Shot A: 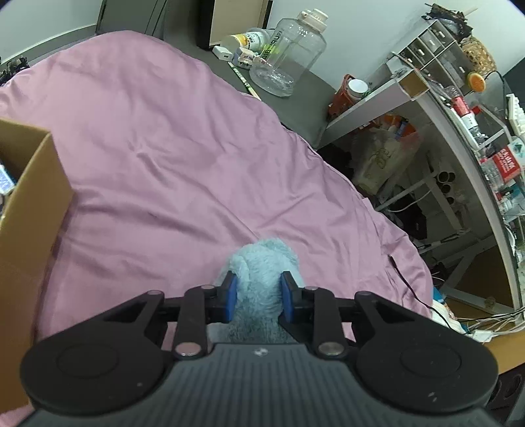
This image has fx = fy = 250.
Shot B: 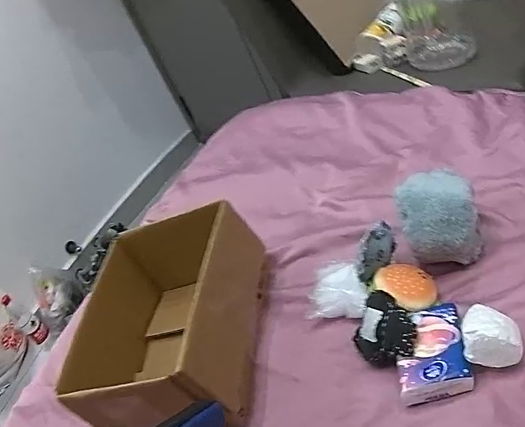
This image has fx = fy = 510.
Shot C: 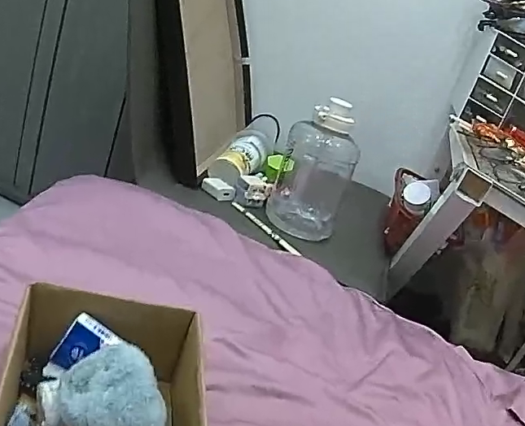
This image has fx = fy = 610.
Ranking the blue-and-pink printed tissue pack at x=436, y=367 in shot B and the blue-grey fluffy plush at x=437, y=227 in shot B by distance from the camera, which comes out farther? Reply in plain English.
The blue-grey fluffy plush.
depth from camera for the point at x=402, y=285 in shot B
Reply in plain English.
It's roughly 38.8cm from the lens.
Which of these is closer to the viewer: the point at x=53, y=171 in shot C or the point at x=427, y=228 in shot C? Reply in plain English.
The closer one is the point at x=427, y=228 in shot C.
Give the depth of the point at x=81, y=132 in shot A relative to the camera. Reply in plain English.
21.3cm.
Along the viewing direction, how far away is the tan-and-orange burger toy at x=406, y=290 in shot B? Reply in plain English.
Approximately 38.4cm.
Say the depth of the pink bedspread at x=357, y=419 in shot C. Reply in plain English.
Depth: 61.4cm.
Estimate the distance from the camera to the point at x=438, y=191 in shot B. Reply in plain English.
It's roughly 39.7cm from the lens.
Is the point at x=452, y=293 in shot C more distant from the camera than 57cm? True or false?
True.
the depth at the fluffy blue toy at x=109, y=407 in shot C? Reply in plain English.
About 40.2cm.
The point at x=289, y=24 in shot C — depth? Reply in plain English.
122.0cm.
